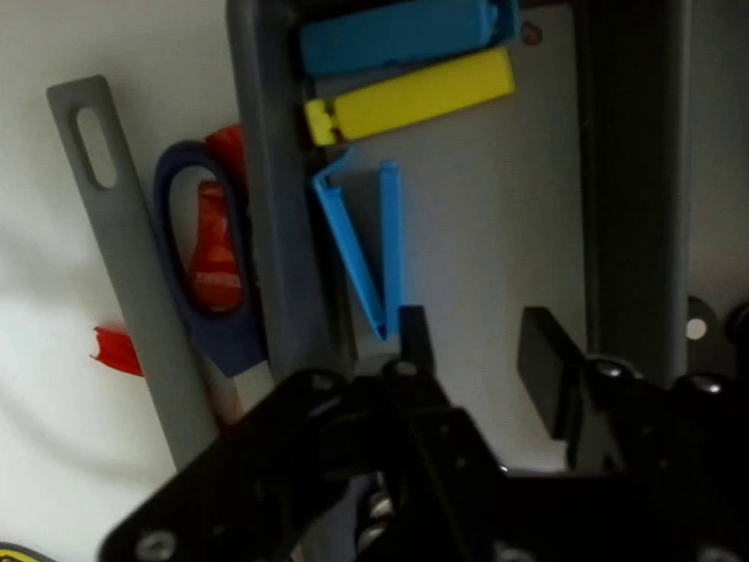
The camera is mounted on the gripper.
- depth to the dark grey utensil box (inches): 6
- further back: the flat grey handle or the thicker blue clip at pixel x=395, y=34: flat grey handle
- the thin blue clip at pixel x=392, y=234 depth (inches): 7
- point-to-point distance the thin blue clip at pixel x=392, y=234–the thicker blue clip at pixel x=395, y=34 (inches): 2
- the yellow clip at pixel x=423, y=95 camera range (inches): 7
